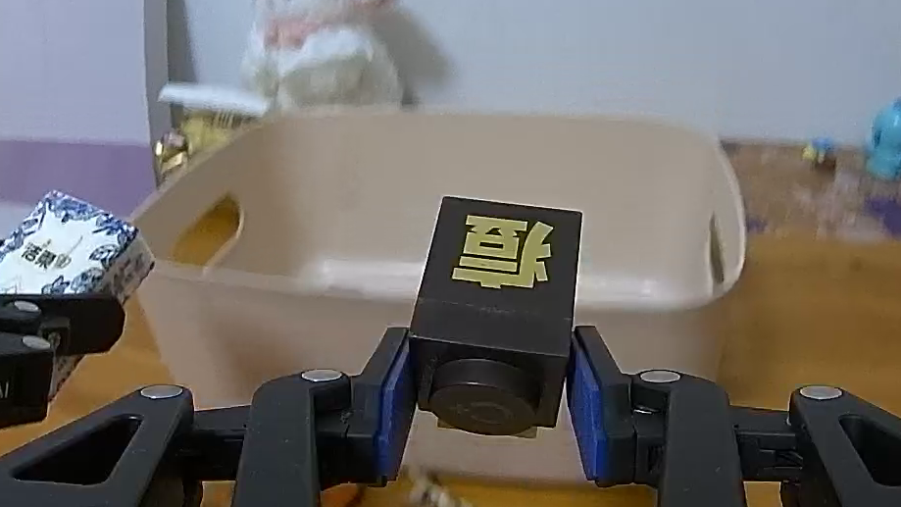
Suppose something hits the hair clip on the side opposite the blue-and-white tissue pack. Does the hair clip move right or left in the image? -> Left.
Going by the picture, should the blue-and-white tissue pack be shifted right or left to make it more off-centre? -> Left.
